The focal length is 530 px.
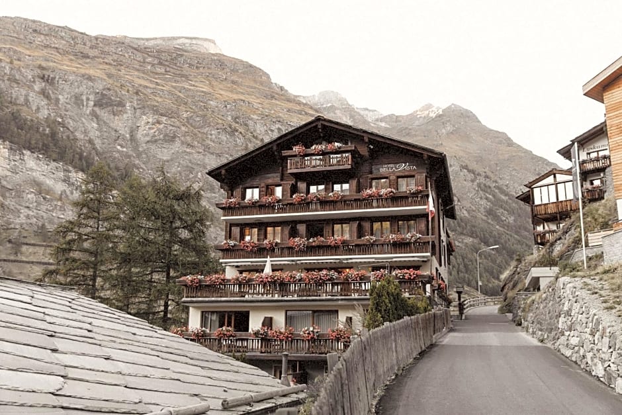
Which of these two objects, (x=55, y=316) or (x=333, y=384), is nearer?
(x=55, y=316)

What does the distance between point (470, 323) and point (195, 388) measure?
3381 cm

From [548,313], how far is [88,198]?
1293 inches

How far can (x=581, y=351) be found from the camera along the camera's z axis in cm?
1683

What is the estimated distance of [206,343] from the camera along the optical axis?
28.2 m

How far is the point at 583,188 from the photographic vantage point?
52844 millimetres

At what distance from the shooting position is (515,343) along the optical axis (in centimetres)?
2341

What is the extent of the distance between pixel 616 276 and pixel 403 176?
56.4 ft

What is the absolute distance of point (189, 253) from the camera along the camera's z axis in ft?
134

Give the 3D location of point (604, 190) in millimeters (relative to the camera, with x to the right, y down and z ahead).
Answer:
(28231, -1591, 51156)

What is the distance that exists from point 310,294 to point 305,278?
36.9 inches

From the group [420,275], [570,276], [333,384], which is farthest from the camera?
[420,275]

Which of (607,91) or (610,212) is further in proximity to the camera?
(610,212)

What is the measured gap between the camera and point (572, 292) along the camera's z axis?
19328 millimetres

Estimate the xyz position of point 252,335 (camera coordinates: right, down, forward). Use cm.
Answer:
(-304, 662, 2758)

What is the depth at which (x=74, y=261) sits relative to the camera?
37938mm

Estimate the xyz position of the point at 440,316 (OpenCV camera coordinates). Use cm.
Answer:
(697, 588, 2866)

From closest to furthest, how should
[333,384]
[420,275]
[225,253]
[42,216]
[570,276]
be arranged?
1. [333,384]
2. [570,276]
3. [420,275]
4. [225,253]
5. [42,216]

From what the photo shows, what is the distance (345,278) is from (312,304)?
2.28m

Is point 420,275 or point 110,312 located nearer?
point 110,312

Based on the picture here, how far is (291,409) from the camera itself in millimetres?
7797

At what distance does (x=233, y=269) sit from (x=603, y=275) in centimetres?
2253

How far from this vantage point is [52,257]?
3869 centimetres
